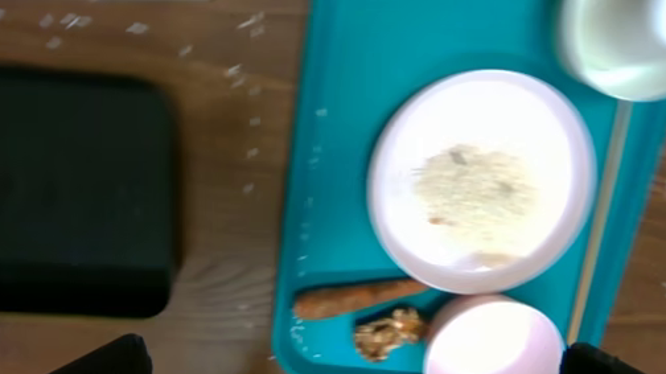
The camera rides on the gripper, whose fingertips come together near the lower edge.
How far laterally do the gripper fingers have to travel to be aligned with the tray at pixel (412, 25)?
Answer:
right by 44 mm
Along the tool's pointing axis, how far past the tip is the tray at pixel (412, 25)?
Answer:
291 mm
vertical distance from gripper axis to the tray at pixel (412, 25) (end-effector frame)?
Answer:
up by 52 mm
